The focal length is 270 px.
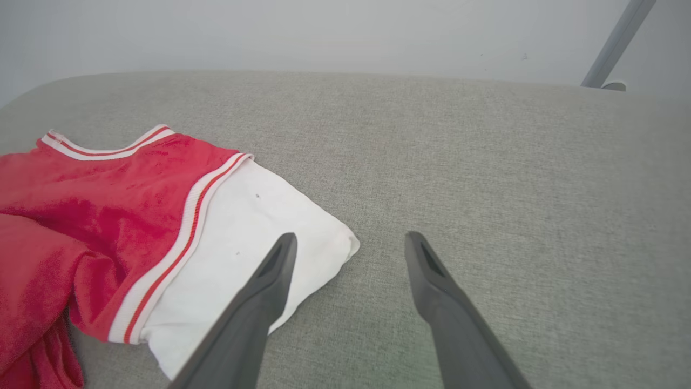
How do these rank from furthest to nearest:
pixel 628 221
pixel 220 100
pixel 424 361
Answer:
1. pixel 220 100
2. pixel 628 221
3. pixel 424 361

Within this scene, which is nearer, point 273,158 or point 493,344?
point 493,344

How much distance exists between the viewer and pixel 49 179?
0.232 meters

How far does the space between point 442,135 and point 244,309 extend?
0.715 ft

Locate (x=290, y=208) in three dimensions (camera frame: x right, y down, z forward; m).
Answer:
(-0.039, 0.011, 0.196)

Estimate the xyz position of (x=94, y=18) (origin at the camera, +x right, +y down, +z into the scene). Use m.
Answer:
(-0.508, -0.358, 0.506)

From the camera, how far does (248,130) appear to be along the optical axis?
0.265 meters

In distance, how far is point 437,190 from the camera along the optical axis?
20.0 centimetres

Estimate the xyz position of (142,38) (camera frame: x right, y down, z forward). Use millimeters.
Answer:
(-412, -319, 524)

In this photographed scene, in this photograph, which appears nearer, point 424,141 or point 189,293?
point 189,293

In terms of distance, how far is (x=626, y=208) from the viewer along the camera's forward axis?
0.181 meters

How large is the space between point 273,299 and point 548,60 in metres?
0.533

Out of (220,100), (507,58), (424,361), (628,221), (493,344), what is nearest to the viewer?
(493,344)

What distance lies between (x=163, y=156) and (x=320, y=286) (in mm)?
181

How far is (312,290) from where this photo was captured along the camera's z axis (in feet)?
0.525

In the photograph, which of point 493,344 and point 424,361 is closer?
point 493,344

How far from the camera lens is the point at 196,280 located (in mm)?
169

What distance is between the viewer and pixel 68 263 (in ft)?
0.507

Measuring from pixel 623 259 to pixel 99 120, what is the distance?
530 mm

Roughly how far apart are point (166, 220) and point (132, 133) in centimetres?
17.2

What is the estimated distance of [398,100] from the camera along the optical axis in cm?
27.9

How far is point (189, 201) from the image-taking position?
19.7 cm

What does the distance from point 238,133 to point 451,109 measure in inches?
8.34
